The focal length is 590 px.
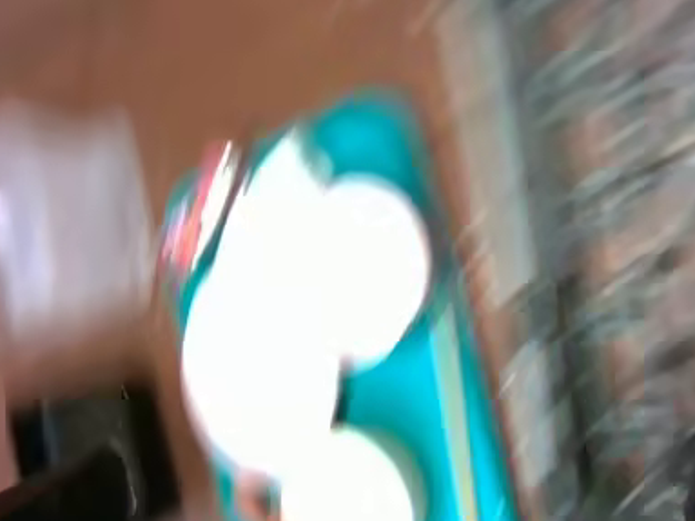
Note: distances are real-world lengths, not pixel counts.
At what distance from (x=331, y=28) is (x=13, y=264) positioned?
0.589 m

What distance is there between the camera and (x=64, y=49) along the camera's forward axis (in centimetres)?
72.7

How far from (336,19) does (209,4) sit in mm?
158

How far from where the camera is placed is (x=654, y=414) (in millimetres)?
338

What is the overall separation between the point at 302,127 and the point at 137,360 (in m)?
0.346

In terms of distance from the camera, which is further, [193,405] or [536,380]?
[193,405]

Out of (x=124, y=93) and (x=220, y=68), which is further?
(x=124, y=93)

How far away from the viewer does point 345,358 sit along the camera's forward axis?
0.485m

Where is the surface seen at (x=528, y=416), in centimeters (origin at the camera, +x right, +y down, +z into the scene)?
(12.4, 10.7, 39.2)

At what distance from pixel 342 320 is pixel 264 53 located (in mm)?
249

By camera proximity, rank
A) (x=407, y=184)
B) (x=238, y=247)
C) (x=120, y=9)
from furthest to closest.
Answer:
(x=120, y=9), (x=238, y=247), (x=407, y=184)

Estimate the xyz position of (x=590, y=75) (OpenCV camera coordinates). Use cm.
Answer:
(15.0, -11.4, 34.8)

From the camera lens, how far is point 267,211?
1.598 feet

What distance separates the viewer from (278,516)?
0.551 metres

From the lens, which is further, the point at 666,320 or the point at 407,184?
the point at 407,184

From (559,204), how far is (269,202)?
0.230 metres

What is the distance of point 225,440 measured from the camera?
576 millimetres

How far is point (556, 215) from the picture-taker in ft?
1.197

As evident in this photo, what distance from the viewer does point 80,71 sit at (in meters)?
0.709

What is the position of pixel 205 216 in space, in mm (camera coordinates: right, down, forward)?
(-125, -39, 544)

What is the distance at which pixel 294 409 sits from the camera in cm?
52.4

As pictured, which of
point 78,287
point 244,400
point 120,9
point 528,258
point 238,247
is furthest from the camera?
point 78,287

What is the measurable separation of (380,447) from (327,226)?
180 mm
